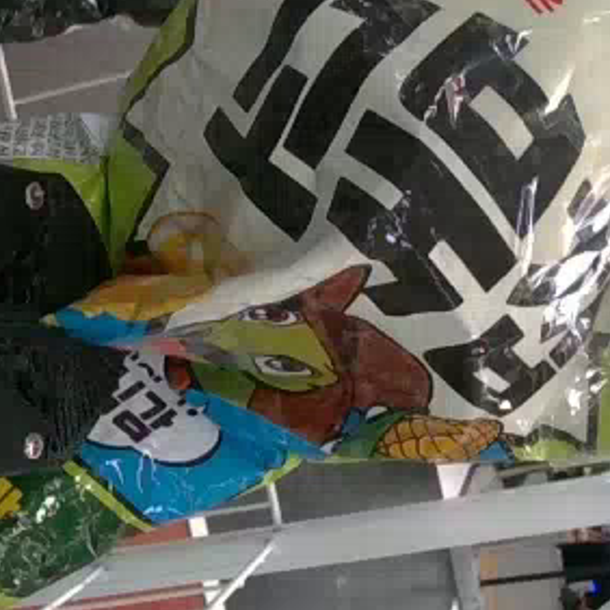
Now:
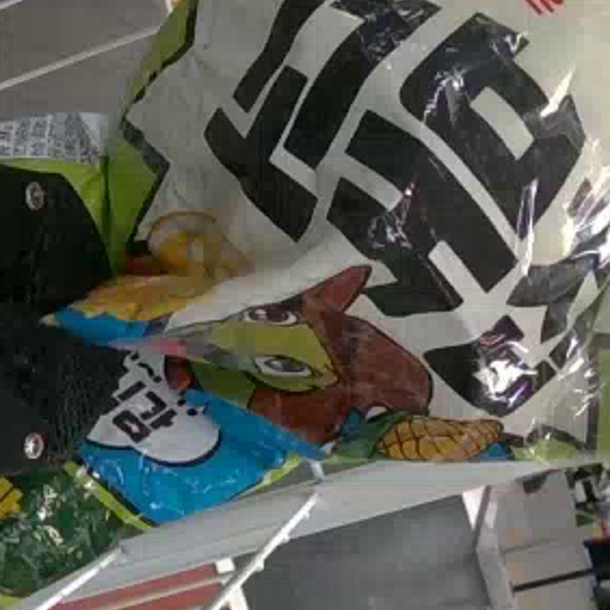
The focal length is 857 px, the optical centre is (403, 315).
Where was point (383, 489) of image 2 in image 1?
[331, 544]
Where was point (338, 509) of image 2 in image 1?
[291, 556]
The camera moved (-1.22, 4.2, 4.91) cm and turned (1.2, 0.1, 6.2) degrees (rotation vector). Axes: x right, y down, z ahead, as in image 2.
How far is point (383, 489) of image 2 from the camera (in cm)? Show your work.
Match in image 1: (331, 544)
Lens distortion: small
Without the rotation = (331, 544) rotated by (-1.2, -0.1, -6.2) degrees = (355, 570)
Parallax in y = 570 - 489 = 81 px
Pixels from centre = 570 - 315 = 255 px
Depth = (focal length * move down - pixels from centre * move ahead) / parallax = (857 * 4.2 - 255 * 4.91) / 81 = (3599.4 - 1252.05) / 81 = 2347.35 / 81 = 29.0 cm
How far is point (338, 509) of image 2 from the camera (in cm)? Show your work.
Match in image 1: (291, 556)
Lens distortion: small
Without the rotation = (291, 556) rotated by (-1.2, -0.1, -6.2) degrees = (317, 586)
Parallax in y = 586 - 509 = 77 px
Pixels from centre = 586 - 315 = 271 px
Depth = (focal length * move down - pixels from centre * move ahead) / parallax = (857 * 4.2 - 271 * 4.91) / 77 = (3599.4 - 1330.61) / 77 = 2268.79 / 77 = 29.5 cm
